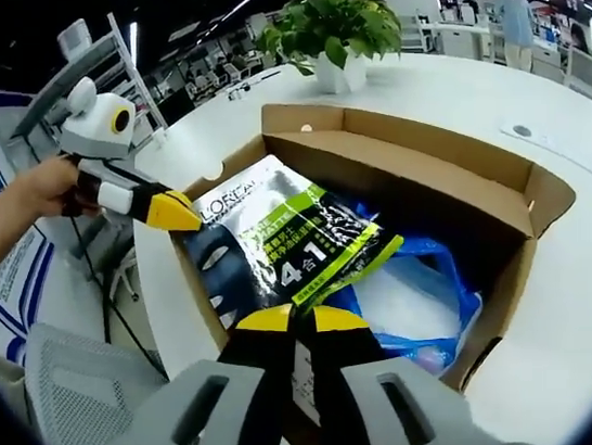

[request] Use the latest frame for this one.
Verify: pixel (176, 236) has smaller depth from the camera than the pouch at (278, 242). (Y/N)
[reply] N
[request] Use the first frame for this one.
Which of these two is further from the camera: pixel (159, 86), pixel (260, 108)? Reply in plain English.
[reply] Pixel (159, 86) is more distant.
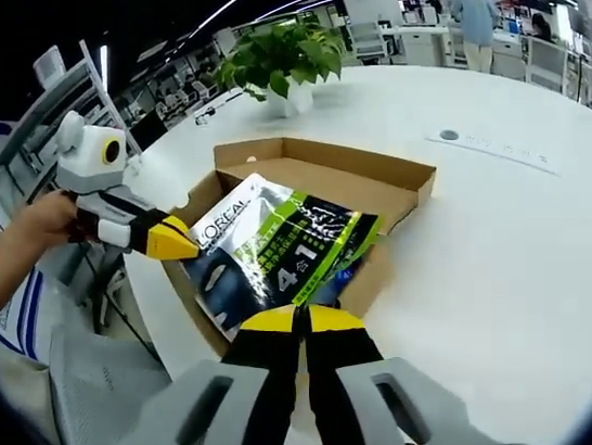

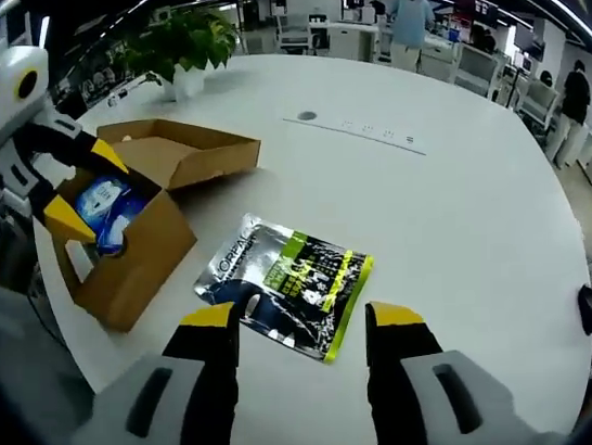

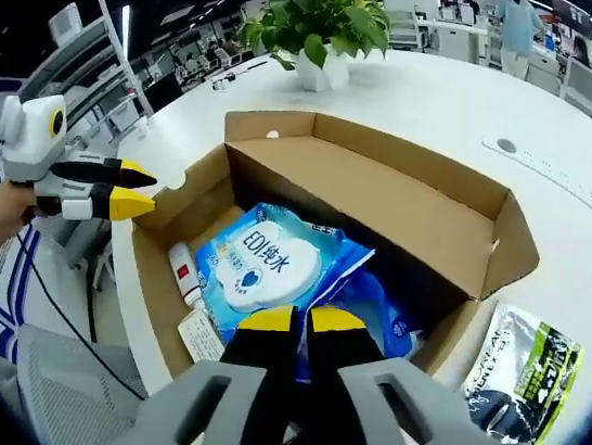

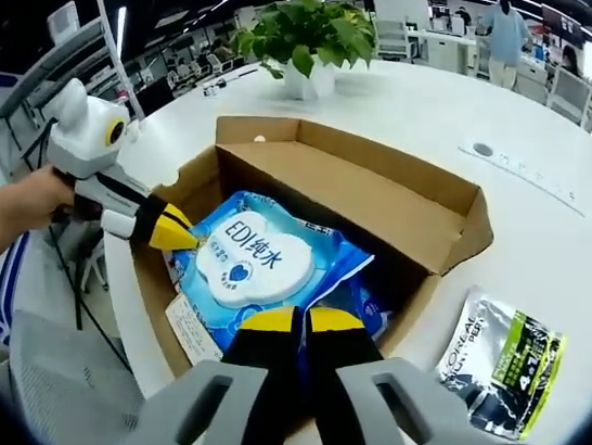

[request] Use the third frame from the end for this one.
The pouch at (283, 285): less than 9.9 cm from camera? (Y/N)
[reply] N
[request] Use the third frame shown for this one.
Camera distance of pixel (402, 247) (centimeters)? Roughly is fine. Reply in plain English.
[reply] It's roughly 24 cm from the lens.
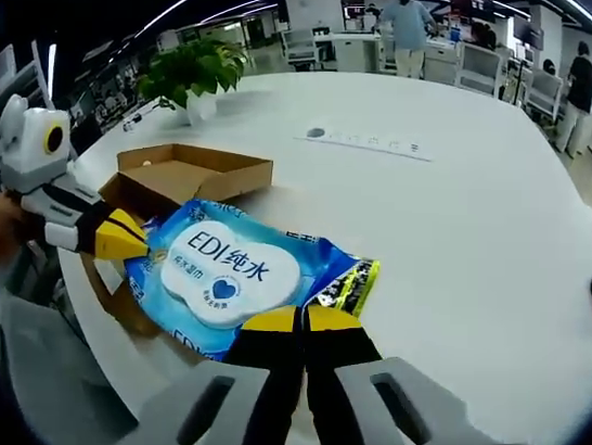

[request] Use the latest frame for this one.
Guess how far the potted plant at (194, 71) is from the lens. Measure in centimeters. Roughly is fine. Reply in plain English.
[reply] It's about 51 cm away.
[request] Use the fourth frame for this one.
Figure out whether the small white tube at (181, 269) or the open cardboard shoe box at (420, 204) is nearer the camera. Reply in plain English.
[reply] The open cardboard shoe box.
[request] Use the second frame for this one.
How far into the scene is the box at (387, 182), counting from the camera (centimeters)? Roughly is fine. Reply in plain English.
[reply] 31 cm.
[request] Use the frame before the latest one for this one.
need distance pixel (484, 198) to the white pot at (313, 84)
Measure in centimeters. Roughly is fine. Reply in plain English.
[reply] Best guess: 52 cm.
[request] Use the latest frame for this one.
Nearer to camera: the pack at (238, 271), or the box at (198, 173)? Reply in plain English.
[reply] The pack is the nearer one.
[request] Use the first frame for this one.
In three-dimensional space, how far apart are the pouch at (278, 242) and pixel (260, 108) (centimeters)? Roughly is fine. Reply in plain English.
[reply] Around 65 cm, point to point.
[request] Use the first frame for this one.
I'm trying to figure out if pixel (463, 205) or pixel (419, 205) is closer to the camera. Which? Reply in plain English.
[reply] pixel (463, 205)
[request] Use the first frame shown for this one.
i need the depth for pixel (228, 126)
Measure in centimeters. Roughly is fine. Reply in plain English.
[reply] Approximately 67 cm.
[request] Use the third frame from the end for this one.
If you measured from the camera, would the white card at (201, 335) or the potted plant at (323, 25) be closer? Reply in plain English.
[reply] That would be the white card.
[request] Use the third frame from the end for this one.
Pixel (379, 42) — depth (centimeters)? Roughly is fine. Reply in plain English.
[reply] About 37 cm from the camera.
